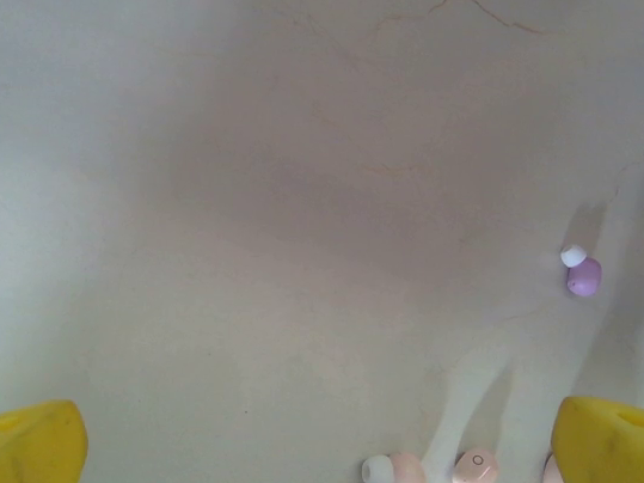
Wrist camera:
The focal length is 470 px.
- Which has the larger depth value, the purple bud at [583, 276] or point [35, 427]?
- The purple bud at [583, 276].
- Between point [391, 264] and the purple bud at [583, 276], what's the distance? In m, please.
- ~0.119 m.
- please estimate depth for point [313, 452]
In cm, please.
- ~16.8 cm.
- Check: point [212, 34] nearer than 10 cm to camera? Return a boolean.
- False
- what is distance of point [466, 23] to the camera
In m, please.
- ~0.245 m.
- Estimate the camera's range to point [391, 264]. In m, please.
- ~0.197 m.
